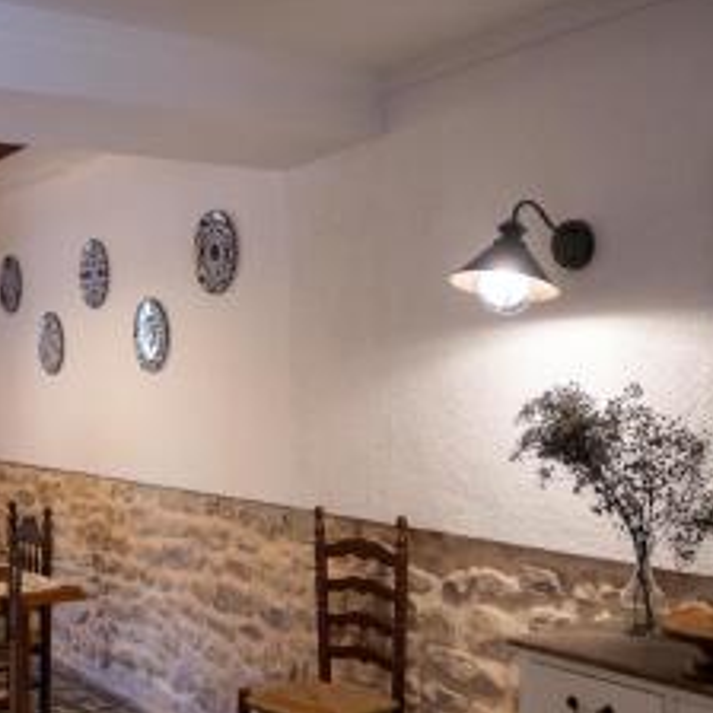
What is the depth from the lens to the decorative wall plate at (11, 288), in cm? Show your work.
Edges: (10, 254), (10, 314)
True span across the line of sight ≈ 32.1 cm
Apparent span = 314 − 254 = 60 px
Focal length ≈ 1100 px
Depth = focal length × true span ÷ apparent span = 1100 × 32.1 ÷ 60 = 588.5 cm
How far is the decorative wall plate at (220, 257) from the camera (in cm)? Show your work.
Edges: (216, 208), (220, 294)
True span across the line of sight ≈ 32.5 cm
Apparent span = √((220 − 216)² + (294 − 208)²) = 86 px
Depth = focal length × true span ÷ apparent span = 1100 × 32.5 ÷ 86 = 415.7 cm
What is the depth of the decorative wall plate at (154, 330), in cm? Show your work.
Edges: (152, 296), (152, 373)
True span across the line of sight ≈ 32.1 cm
Apparent span = 373 − 296 = 77 px
Depth = focal length × true span ÷ apparent span = 1100 × 32.1 ÷ 77 = 458.6 cm
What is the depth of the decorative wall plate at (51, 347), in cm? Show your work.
Edges: (50, 311), (50, 376)
True span across the line of sight ≈ 32.5 cm
Apparent span = 376 − 311 = 65 px
Depth = focal length × true span ÷ apparent span = 1100 × 32.5 ÷ 65 = 550.0 cm
